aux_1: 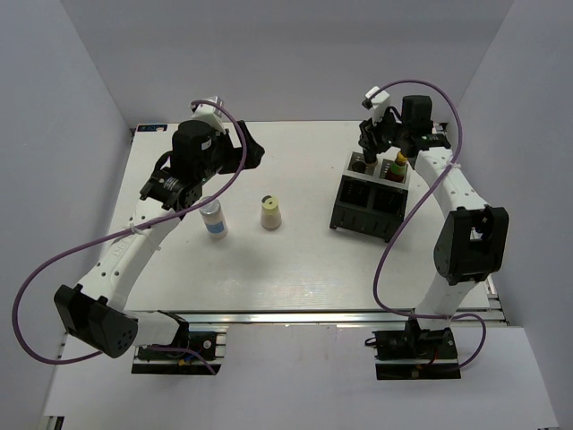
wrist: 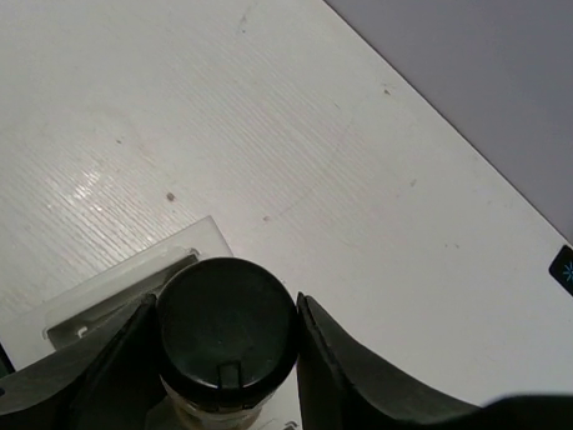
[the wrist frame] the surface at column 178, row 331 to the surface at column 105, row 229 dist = 24.0 cm
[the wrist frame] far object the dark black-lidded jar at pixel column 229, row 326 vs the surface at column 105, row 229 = The surface at column 105, row 229
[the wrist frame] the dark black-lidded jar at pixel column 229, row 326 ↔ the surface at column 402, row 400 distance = 6.2 cm
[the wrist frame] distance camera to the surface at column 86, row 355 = 9.0 cm
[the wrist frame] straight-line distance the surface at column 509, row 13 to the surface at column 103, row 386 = 35.4 cm
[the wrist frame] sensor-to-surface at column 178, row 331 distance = 12.3 cm
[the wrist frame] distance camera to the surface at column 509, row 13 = 34.3 cm
